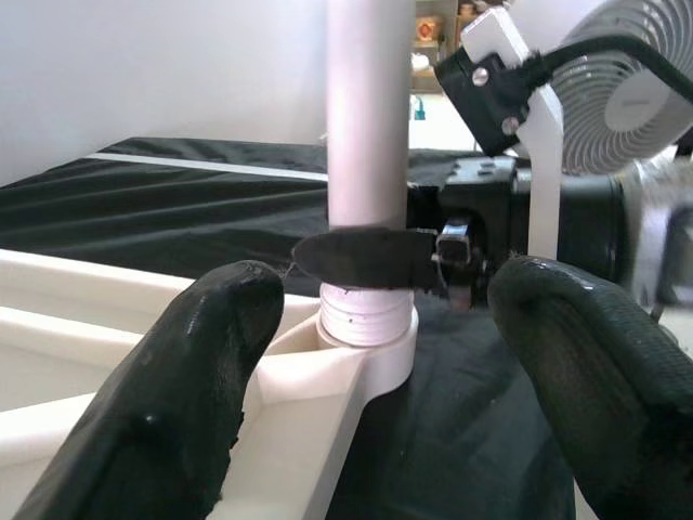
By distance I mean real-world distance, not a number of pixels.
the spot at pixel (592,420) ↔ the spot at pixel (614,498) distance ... 0.01 metres
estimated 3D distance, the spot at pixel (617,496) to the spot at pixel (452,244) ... 0.10 metres
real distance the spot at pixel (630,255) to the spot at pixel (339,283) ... 0.12 metres
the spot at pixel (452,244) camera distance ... 0.16 metres
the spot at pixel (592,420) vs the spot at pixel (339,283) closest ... the spot at pixel (592,420)
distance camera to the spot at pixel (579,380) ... 0.07 metres
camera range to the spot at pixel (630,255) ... 0.15 metres
